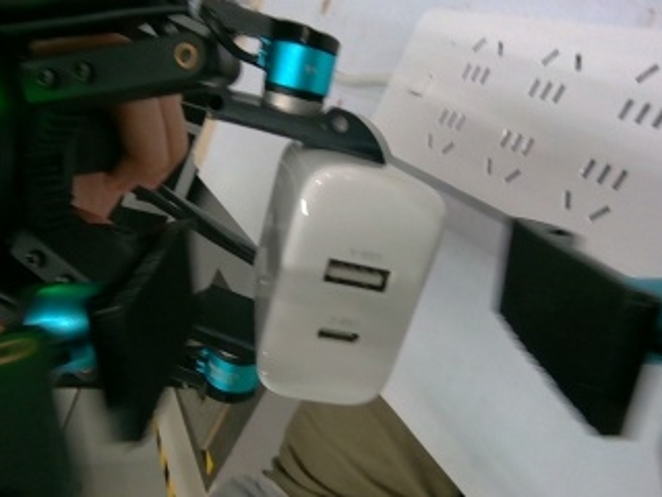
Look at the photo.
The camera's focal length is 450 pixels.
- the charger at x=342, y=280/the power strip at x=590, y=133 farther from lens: The power strip.
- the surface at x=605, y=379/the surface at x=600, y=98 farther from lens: The surface at x=600, y=98.
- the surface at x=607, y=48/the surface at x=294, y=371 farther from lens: The surface at x=607, y=48.
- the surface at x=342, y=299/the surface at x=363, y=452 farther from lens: The surface at x=363, y=452.
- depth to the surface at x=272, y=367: 7 cm.
